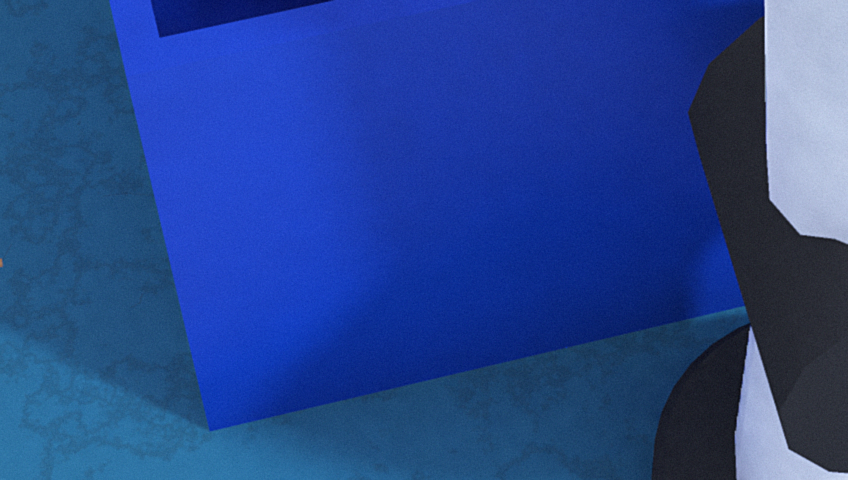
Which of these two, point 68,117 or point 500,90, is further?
point 68,117

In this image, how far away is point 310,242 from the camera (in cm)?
80.2

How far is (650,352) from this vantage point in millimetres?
899

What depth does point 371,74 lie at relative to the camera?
2.415 feet

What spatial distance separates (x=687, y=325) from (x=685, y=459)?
3.53 inches

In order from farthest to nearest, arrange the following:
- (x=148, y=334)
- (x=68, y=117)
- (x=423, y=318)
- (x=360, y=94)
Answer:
1. (x=68, y=117)
2. (x=148, y=334)
3. (x=423, y=318)
4. (x=360, y=94)

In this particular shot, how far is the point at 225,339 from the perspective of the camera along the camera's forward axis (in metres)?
0.838

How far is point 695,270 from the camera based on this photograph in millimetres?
880

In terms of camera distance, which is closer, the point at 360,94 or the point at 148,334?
the point at 360,94

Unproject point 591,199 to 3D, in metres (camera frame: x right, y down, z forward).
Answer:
(0.062, -0.015, 0.824)

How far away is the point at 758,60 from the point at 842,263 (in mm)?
83

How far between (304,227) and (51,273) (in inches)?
7.12

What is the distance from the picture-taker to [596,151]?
0.801 meters

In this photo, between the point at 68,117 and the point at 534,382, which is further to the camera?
the point at 68,117

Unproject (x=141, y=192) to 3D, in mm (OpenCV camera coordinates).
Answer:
(-121, -20, 957)

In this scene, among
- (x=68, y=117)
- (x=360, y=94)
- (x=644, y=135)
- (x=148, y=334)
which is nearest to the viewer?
(x=360, y=94)

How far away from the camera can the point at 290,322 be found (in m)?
0.839

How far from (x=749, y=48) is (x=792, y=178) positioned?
69 millimetres

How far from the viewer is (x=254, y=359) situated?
853 mm

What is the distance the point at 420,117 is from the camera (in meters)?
0.760

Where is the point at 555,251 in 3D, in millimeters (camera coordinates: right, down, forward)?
(50, 4, 845)

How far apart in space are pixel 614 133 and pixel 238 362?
172mm

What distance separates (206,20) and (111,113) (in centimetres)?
6.4
